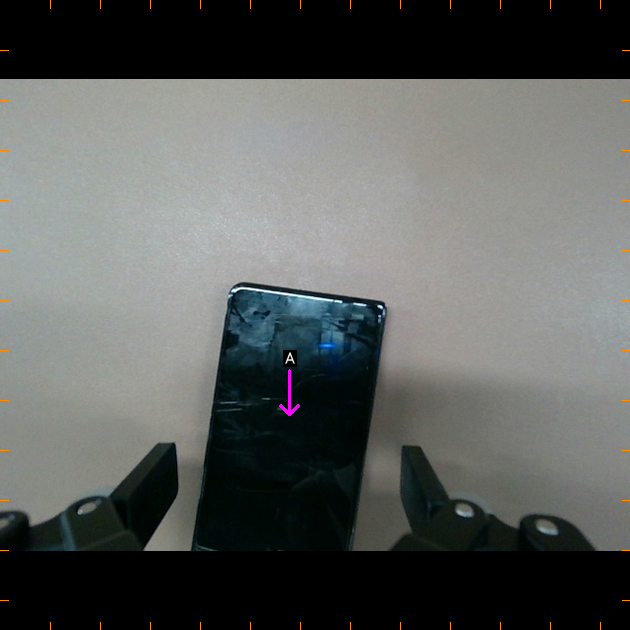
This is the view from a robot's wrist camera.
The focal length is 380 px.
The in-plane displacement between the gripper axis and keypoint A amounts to 0.1 cm left and 1.6 cm up.
